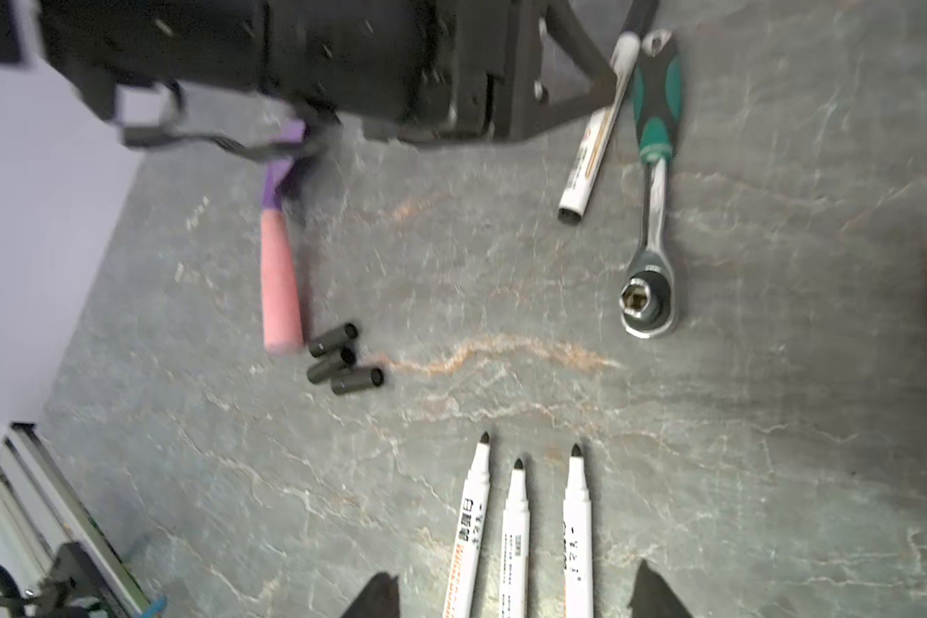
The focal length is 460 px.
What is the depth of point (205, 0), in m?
0.122
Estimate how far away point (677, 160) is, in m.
0.241
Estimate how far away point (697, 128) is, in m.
0.240
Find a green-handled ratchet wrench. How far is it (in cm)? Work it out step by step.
Location: (659, 84)
Opposite edges: (647, 338), (656, 31)
Apparent size = sqrt((656 - 647)**2 + (338 - 31)**2) = 307 px
Actual size ~ 15.9 cm
Depth = focal length * actual size / apparent size = 460 * 15.9 / 307 = 23.8 cm
